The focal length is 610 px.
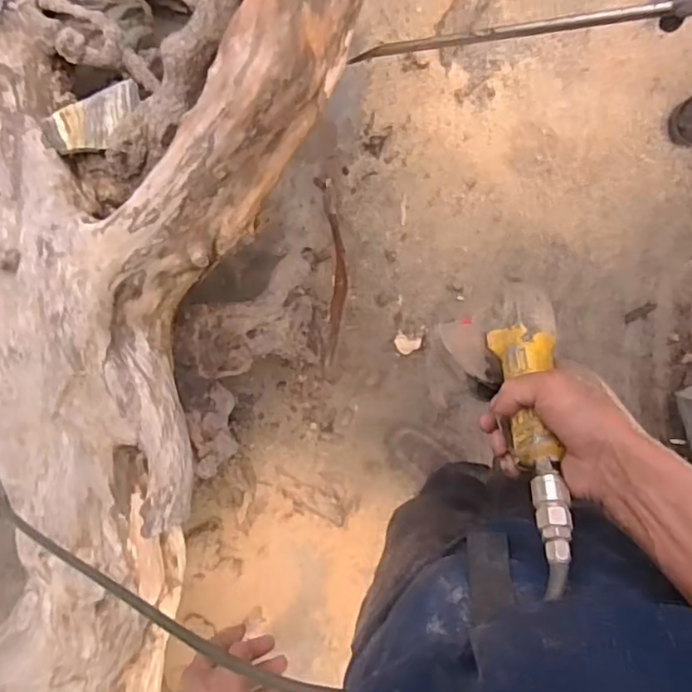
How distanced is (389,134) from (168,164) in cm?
65.5

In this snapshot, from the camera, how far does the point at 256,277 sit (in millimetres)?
1392

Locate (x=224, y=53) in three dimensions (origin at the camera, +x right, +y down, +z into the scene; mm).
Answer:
(-145, -348, 732)

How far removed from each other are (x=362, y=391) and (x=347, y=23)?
0.789 meters

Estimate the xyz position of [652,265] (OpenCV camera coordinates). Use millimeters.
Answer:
(627, -164, 1258)

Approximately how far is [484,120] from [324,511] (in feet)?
3.003

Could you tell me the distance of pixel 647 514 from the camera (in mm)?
405

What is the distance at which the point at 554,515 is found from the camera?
1.432 ft

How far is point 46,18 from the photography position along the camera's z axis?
0.936 metres

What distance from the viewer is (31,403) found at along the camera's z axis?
88.8 cm

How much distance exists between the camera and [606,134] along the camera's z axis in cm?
125.6

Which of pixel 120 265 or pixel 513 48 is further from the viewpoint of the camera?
pixel 513 48

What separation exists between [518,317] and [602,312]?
0.842 metres

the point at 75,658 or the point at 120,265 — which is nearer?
the point at 120,265

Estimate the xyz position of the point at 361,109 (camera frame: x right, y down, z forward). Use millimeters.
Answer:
(33, -506, 1313)

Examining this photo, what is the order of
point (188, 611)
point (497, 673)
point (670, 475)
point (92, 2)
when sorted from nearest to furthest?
point (497, 673), point (670, 475), point (92, 2), point (188, 611)

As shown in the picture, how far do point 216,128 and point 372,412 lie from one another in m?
0.758

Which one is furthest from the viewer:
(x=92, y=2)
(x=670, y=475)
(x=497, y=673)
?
(x=92, y=2)

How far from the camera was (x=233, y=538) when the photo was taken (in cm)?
141.0

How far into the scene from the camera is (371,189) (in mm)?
1331

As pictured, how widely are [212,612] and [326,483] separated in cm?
41.5

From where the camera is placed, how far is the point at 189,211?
79.9 cm

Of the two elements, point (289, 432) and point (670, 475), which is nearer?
point (670, 475)
